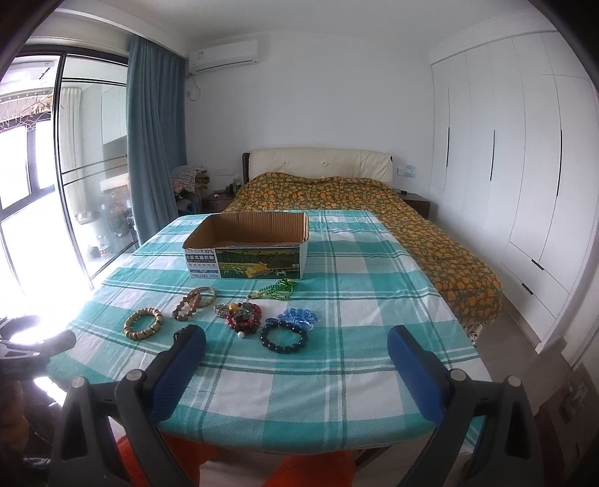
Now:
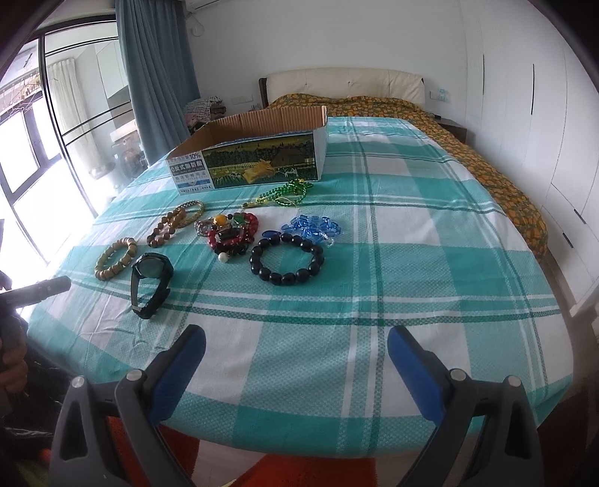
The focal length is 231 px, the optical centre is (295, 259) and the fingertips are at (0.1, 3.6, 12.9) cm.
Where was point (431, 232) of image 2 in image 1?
[377, 316]
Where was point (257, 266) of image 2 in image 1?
[266, 341]
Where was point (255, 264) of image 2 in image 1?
[265, 340]
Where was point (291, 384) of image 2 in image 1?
[295, 406]
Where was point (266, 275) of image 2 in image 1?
[272, 347]
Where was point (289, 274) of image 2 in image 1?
[287, 347]
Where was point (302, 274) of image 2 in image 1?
[295, 346]
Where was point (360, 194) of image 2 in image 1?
[330, 291]
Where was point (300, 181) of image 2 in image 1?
[287, 281]
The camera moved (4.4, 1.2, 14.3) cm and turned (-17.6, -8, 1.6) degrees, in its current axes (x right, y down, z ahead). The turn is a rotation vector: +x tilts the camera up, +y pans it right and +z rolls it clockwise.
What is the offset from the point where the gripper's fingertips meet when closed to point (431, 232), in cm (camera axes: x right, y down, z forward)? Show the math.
In image 1: (377, 316)
Lens distortion: too large to triangulate
Depth ~ 23.6 cm
Right of the camera ~ 16.1 cm
Down from the camera ~ -3.1 cm
Offset = (right, down, depth) - fingertips = (16.1, -3.1, 23.6) - (0.1, 3.6, 12.9) = (16.0, -6.7, 10.7) cm
Between the fingers? no
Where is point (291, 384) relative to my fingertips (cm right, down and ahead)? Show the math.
In image 1: (295, 406)
Lens distortion: too large to triangulate
Depth ~ 14.8 cm
Right of the camera ~ -0.3 cm
Down from the camera ~ 9.0 cm
Offset = (right, down, depth) - fingertips = (-0.3, 9.0, 14.8) - (0.1, 3.6, 12.9) = (-0.4, 5.4, 1.9) cm
Between the fingers? no
